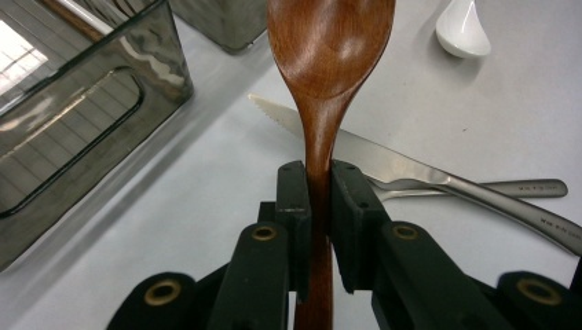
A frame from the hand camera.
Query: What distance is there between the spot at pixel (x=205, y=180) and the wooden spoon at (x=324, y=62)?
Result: 12.1 centimeters
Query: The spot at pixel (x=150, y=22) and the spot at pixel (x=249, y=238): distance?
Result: 11.1 centimeters
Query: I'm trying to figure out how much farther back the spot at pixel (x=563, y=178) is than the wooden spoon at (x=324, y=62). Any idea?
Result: 12.8 centimeters
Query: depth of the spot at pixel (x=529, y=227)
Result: 18.8 centimeters
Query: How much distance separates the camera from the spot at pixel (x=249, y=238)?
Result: 6.5 centimeters
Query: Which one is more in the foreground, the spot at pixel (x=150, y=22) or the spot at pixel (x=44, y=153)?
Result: the spot at pixel (x=150, y=22)
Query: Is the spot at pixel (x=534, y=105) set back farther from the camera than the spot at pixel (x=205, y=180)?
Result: yes
